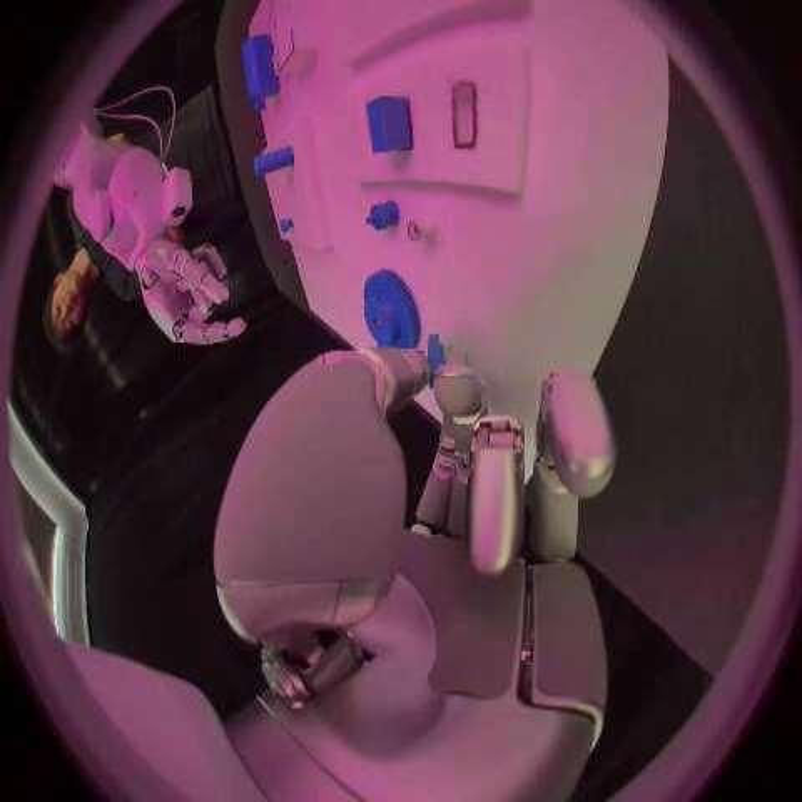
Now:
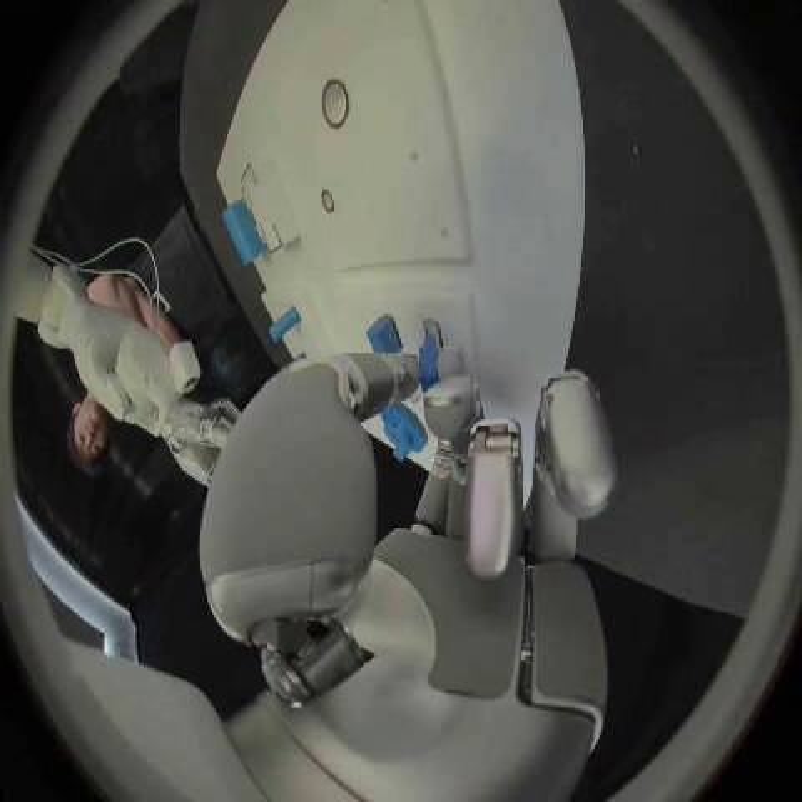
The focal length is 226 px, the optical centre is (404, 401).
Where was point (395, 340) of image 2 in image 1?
[404, 138]
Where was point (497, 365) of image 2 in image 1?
[553, 177]
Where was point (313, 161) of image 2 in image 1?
out of view
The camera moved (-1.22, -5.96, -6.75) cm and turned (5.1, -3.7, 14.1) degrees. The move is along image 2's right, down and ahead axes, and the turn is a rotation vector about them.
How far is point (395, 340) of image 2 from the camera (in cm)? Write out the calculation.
Same point in image 1: (404, 138)
Lens distortion: too large to triangulate
Depth by eye ≈ 16.1 cm
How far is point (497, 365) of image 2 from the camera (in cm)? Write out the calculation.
Same point in image 1: (553, 177)
Lens distortion: too large to triangulate
Depth by eye ≈ 13.1 cm
